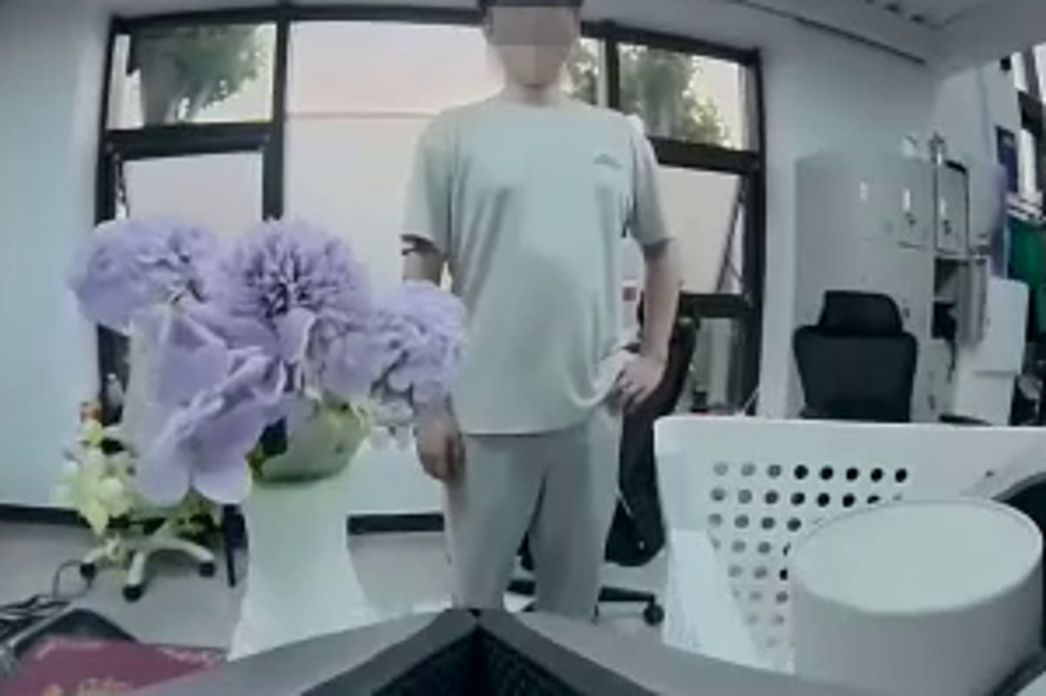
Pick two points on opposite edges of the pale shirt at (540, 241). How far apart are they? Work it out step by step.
Real size ≈ 60.8 cm
Opposite edges: (505, 99), (584, 415)
Size in pixels = √((584 - 505)² + (415 - 99)²) = 326 px
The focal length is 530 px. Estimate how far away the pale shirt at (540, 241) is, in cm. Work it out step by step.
Distance = focal length × real size / size in pixels = 530 × 60.8 / 326 = 98.8 cm
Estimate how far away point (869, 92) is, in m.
2.48
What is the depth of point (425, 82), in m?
2.46
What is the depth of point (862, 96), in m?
2.48
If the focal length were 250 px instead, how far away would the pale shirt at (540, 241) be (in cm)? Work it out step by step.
Distance = focal length × real size / size in pixels = 250 × 60.8 / 326 = 46.6 cm
